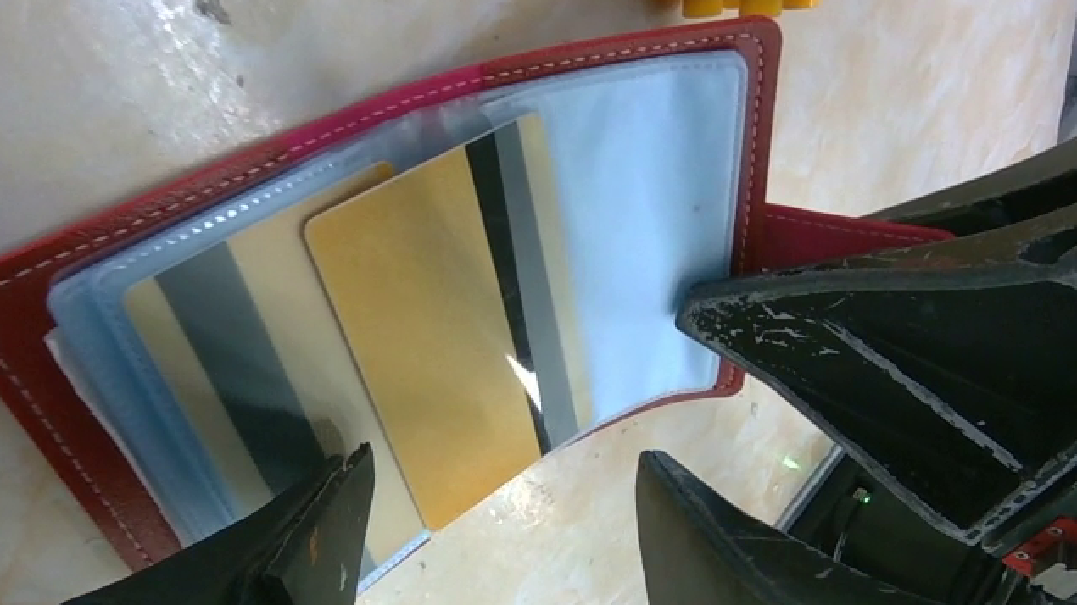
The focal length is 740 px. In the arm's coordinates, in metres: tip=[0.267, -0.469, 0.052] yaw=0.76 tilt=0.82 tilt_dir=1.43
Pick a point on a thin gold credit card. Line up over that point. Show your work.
Thin gold credit card: pixel (440, 251)
Where the gripper would land: (435, 431)
Offset right in the picture ≈ 0.001 m
Offset up in the picture ≈ 0.042 m
Picture right, in the arm's axes = (cos(yaw), sin(yaw)) = (cos(0.76), sin(0.76)) = (0.725, 0.689)
Picture up, in the arm's axes = (-sin(yaw), cos(yaw)) = (-0.689, 0.725)
Move = offset right × picture right + offset up × picture up = 0.001 × (0.725, 0.689) + 0.042 × (-0.689, 0.725) = (-0.028, 0.031) m
Target = tip + move = (0.267, -0.469) + (-0.028, 0.031) = (0.239, -0.438) m
Distance to move = √((-0.028)² + 0.031²) = 0.042 m
Lined up before the move (within 0.02 m)? 0.042 ≥ 0.02, so no
